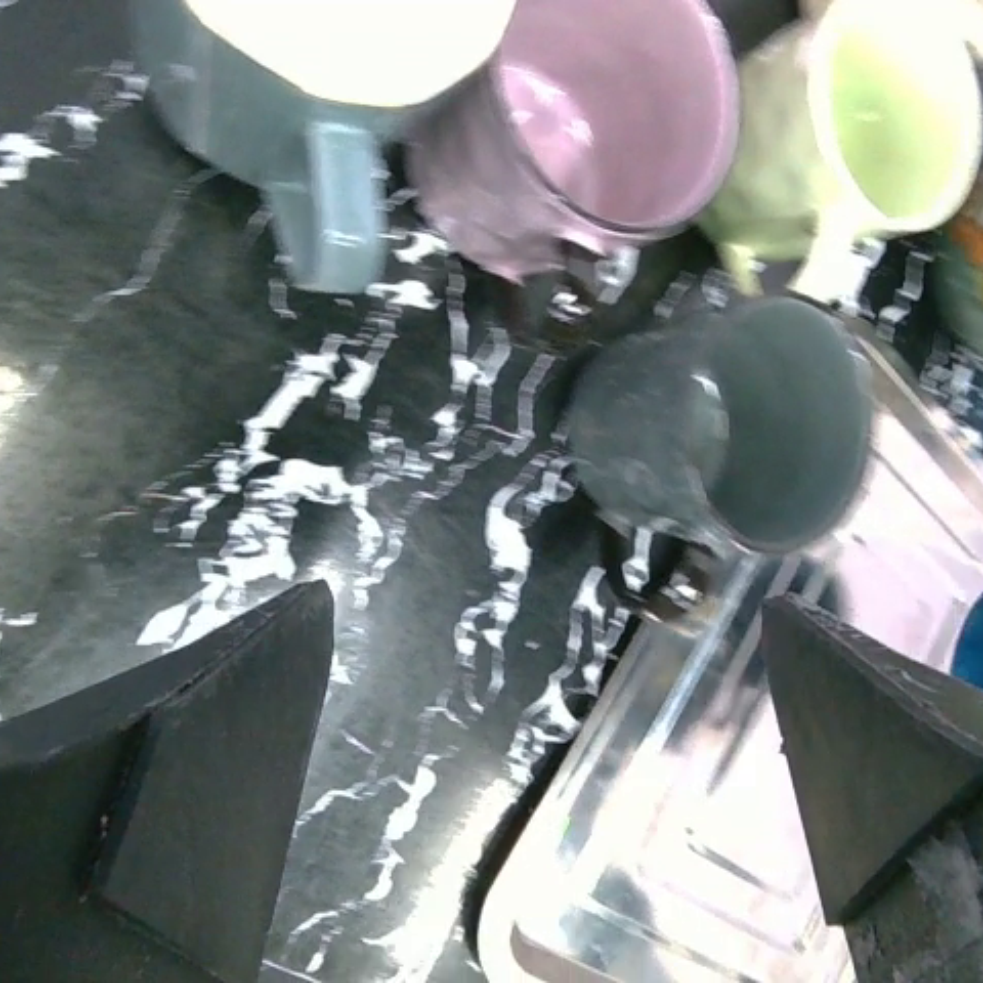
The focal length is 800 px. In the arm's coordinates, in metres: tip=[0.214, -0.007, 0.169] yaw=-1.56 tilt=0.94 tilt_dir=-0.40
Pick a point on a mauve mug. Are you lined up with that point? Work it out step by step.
Mauve mug: pixel (588, 142)
Going straight down, the gripper lands at: (337, 537)
Error right in the picture ≈ 0.093 m
Error up in the picture ≈ 0.156 m
Picture right, in the arm's axes = (cos(yaw), sin(yaw)) = (cos(-1.56), sin(-1.56)) = (0.011, -1.000)
Picture up, in the arm's axes = (-sin(yaw), cos(yaw)) = (1.000, 0.011)
Move = error right × picture right + error up × picture up = 0.093 × (0.011, -1.000) + 0.156 × (1.000, 0.011) = (0.157, -0.091) m
Goal = tip + move = (0.214, -0.007) + (0.157, -0.091) = (0.371, -0.098) m
Length of the move = √(0.157² + (-0.091)²) = 0.181 m
Lined up (within 0.02 m)? 0.181 ≥ 0.02, so no
